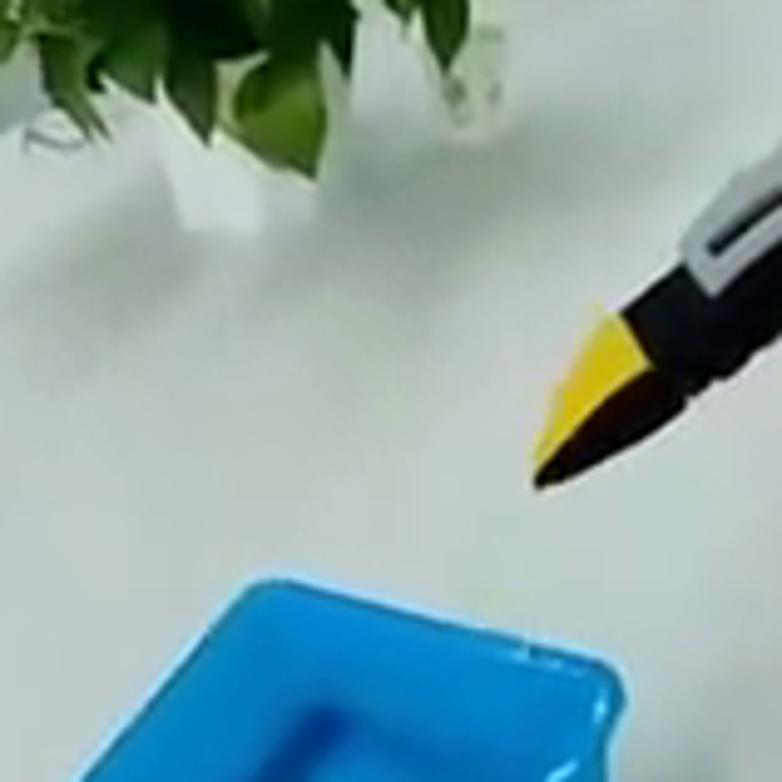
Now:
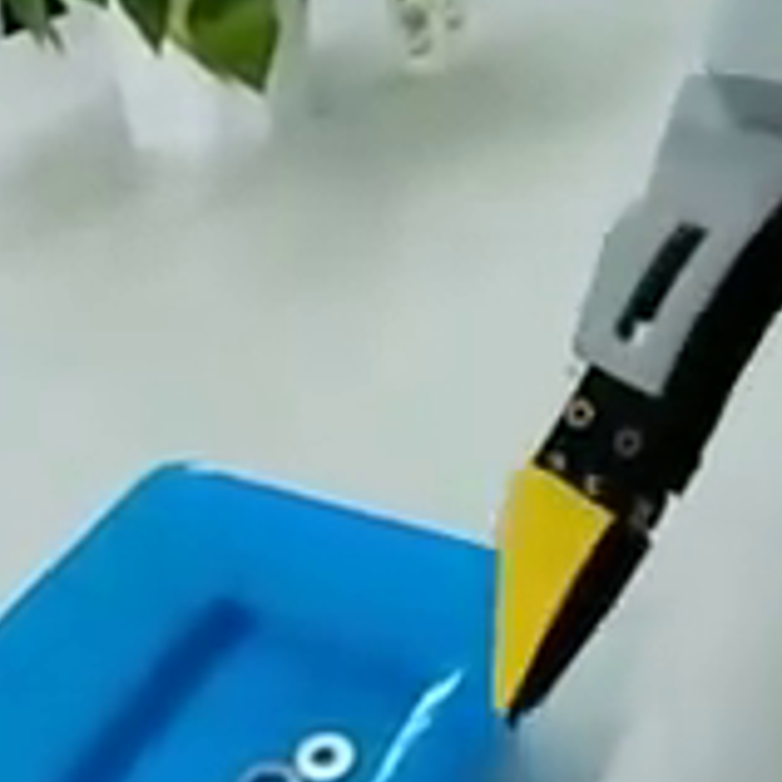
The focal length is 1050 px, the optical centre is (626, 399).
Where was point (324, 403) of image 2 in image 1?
[399, 498]
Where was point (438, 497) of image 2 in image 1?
[525, 600]
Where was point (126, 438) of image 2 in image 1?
[202, 541]
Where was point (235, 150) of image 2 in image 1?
[284, 233]
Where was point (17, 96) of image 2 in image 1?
[62, 182]
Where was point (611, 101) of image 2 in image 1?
[654, 167]
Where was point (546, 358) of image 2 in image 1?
hidden
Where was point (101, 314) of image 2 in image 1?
[169, 410]
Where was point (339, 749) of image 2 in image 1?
out of view
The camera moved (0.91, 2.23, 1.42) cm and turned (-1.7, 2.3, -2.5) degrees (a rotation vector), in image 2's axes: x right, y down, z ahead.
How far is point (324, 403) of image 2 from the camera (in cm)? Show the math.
Same point in image 1: (399, 498)
Lens distortion: too large to triangulate
Estimated depth ≈ 40.9 cm
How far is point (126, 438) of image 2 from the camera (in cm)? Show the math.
Same point in image 1: (202, 541)
Lens distortion: too large to triangulate
Estimated depth ≈ 38.7 cm
